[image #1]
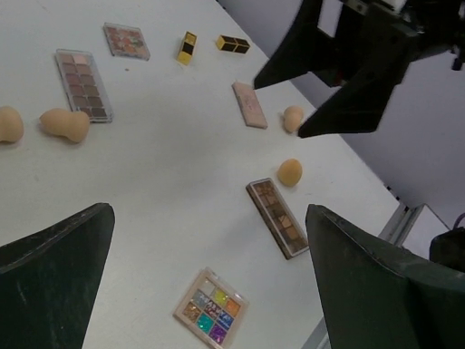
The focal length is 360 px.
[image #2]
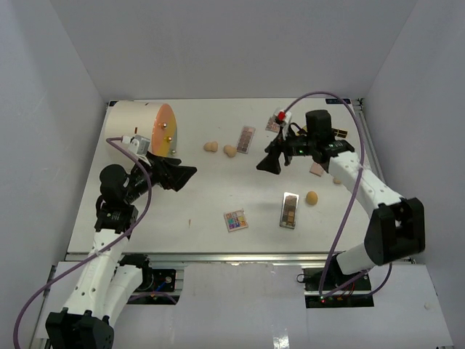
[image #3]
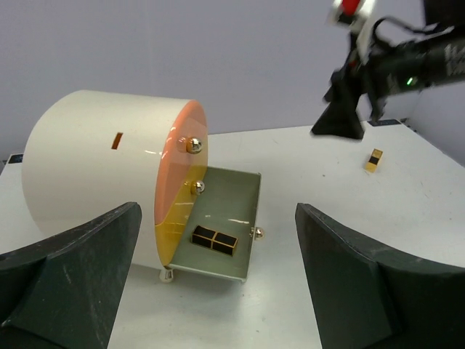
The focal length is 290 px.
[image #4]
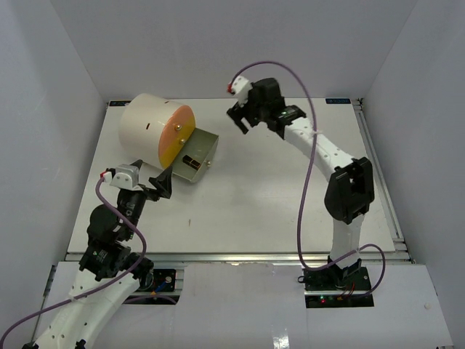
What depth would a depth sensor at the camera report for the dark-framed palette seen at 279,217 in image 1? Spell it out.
fifty-six centimetres

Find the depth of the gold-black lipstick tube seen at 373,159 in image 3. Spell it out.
sixty-nine centimetres

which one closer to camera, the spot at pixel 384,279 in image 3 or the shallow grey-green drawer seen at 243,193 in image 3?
the spot at pixel 384,279 in image 3

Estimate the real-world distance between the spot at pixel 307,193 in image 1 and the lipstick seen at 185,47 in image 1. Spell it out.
thirty-five centimetres

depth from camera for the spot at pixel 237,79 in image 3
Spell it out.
seventy centimetres

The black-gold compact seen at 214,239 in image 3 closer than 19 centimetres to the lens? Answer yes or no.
no

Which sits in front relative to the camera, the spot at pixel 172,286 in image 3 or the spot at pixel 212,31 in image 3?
the spot at pixel 172,286 in image 3

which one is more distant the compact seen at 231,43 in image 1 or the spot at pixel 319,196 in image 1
the compact seen at 231,43 in image 1

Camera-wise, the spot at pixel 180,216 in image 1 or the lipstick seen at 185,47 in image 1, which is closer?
the spot at pixel 180,216 in image 1

